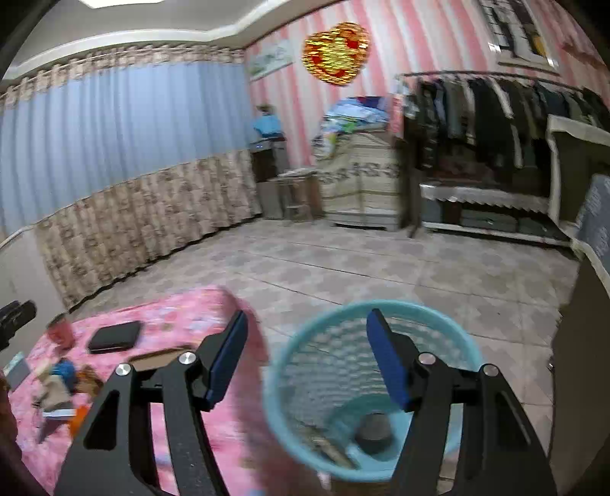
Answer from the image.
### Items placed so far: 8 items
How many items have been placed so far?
8 items.

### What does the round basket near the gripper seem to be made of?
Plastic.

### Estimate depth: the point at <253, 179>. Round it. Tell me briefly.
I'd say 303 centimetres.

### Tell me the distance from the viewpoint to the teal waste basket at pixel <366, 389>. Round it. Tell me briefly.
Looks like 39 centimetres.

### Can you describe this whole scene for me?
A wide-angle view shows a room with a tiled floor, pink striped walls and long blue curtains with a patterned lower section. Two black gripper fingers with blue pads reach in from the bottom, near a light blue basket and a pink-covered surface holding assorted small items. Clothes hang on a rack at the back right, and a red and gold decoration is on the wall.

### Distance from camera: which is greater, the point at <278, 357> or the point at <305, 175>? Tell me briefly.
The point at <305, 175> is further away.

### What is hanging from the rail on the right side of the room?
A row of clothes, mostly dark.

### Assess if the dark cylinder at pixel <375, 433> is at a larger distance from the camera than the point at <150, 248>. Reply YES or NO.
NO

